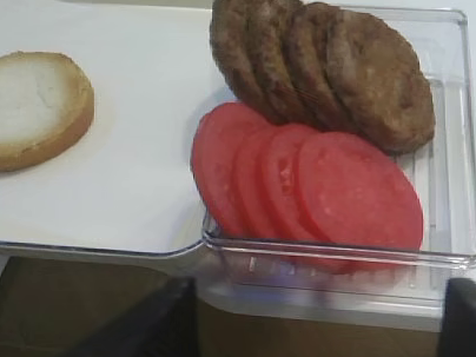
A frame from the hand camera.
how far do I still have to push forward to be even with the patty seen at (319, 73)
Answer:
22.0 cm or so.
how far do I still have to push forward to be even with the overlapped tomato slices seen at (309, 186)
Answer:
16.4 cm or so.
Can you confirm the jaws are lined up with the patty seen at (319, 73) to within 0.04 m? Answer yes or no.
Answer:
yes
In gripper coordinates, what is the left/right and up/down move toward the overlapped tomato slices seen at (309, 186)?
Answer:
Move the gripper 0.5 cm left and 3.0 cm down.
